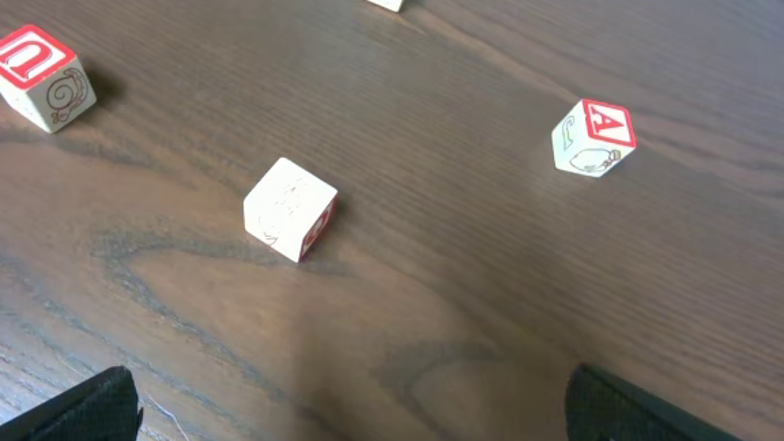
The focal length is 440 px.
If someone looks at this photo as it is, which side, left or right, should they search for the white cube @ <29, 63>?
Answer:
Left
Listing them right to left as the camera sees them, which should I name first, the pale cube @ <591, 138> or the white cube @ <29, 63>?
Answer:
The pale cube
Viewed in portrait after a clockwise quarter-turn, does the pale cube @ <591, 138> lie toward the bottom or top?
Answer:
Bottom
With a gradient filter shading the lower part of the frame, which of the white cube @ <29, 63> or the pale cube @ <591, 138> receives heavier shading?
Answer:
The pale cube
